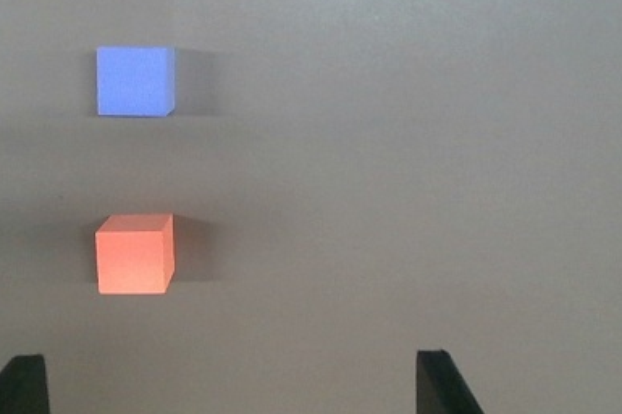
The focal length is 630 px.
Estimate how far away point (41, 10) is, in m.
0.596
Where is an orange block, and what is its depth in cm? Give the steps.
Location: (131, 241)
Opposite edges: (134, 215), (134, 293)
Span in pixels = 293 - 215 = 78 px
Physical span ≈ 7.3 cm
Depth = focal length · physical span / span in pixels = 630 · 7.3 / 78 = 59.0 cm
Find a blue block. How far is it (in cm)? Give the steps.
Location: (134, 75)
Opposite edges: (136, 47), (136, 115)
Span in pixels = 115 - 47 = 68 px
Physical span ≈ 6.0 cm
Depth = focal length · physical span / span in pixels = 630 · 6.0 / 68 = 55.6 cm
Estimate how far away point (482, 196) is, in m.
0.625
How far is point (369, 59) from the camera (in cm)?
60.3
